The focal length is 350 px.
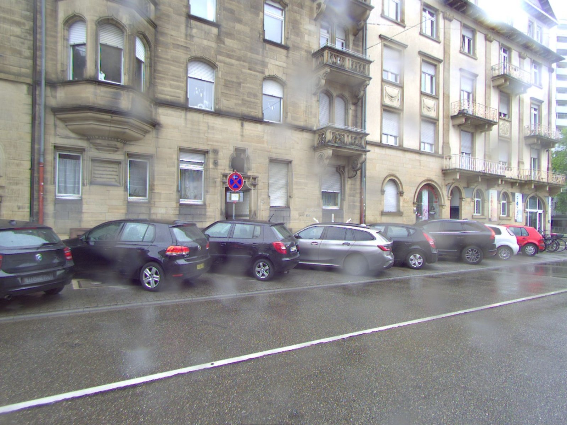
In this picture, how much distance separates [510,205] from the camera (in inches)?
1127

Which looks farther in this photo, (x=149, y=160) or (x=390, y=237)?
(x=149, y=160)

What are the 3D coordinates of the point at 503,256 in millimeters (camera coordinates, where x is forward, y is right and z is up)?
(15659, 9490, -1828)

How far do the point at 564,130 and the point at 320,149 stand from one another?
74.3 meters

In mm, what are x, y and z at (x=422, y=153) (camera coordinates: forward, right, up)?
(22347, 8681, 3509)

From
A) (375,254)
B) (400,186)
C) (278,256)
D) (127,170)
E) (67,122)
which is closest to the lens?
(278,256)

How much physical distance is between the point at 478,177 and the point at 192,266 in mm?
24571

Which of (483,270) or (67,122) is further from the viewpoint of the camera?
(483,270)

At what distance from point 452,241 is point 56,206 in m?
14.6

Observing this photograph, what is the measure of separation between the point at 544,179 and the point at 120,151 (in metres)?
32.3

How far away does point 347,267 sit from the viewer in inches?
417

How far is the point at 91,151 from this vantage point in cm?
1187

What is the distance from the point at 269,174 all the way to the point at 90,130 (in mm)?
7687

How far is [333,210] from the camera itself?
18.2m

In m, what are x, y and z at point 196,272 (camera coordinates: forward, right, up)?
(7.91, -1.99, -1.33)

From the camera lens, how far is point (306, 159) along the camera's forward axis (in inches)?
676

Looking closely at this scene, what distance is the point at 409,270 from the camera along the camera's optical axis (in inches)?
447

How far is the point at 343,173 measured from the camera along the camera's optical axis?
1858cm

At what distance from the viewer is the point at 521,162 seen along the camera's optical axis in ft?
97.8

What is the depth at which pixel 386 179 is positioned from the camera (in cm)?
2077

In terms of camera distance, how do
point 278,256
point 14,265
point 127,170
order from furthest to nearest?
point 127,170 > point 278,256 > point 14,265

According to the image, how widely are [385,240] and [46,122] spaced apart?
37.4ft

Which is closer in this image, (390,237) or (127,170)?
(390,237)
